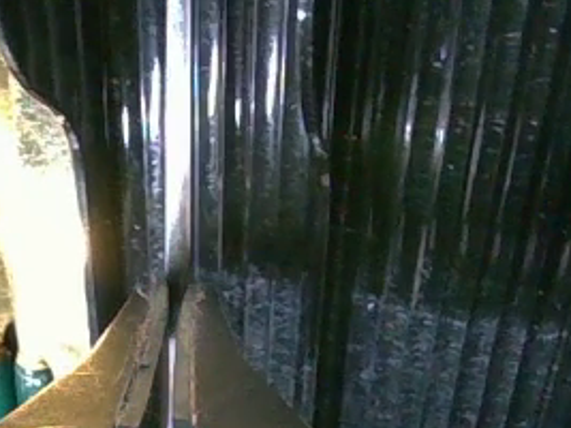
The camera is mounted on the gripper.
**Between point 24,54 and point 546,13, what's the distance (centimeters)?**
They're about 7.7 centimeters apart.

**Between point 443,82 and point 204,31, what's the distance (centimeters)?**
They're about 3.8 centimeters apart.

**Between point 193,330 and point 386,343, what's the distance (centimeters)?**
They're about 5.4 centimeters apart.

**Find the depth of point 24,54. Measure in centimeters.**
The camera is 12.6 centimeters from point 24,54.

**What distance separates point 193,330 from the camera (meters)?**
Roughly 0.113 meters from the viewpoint.

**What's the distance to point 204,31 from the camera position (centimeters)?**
Point 204,31 sits about 13.0 centimeters away.

